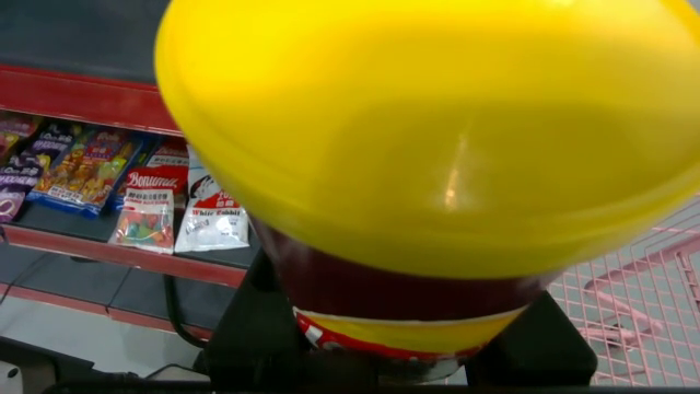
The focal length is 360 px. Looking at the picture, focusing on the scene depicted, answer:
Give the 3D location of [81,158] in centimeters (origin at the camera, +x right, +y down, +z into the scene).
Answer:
(-54.2, -8.1, 73.5)

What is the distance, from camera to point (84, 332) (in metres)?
1.025

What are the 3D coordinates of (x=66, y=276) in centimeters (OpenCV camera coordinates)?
(-81.6, 23.0, 104.9)

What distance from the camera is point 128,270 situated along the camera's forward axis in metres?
1.052

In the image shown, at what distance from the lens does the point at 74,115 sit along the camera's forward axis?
310 millimetres

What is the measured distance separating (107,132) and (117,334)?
59.8 cm

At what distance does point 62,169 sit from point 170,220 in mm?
271

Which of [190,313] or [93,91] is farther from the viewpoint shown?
[190,313]

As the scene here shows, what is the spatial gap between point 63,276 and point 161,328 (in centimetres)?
34.0

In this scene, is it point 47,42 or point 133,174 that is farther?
point 133,174

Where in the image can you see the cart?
(645, 296)

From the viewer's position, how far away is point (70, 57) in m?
0.300

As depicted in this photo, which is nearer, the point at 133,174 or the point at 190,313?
the point at 133,174

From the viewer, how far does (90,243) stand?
2.216ft

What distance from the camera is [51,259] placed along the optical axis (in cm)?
107.5

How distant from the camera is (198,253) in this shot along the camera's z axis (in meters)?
0.651

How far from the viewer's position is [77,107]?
1.004 ft

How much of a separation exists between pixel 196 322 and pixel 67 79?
2.706 ft
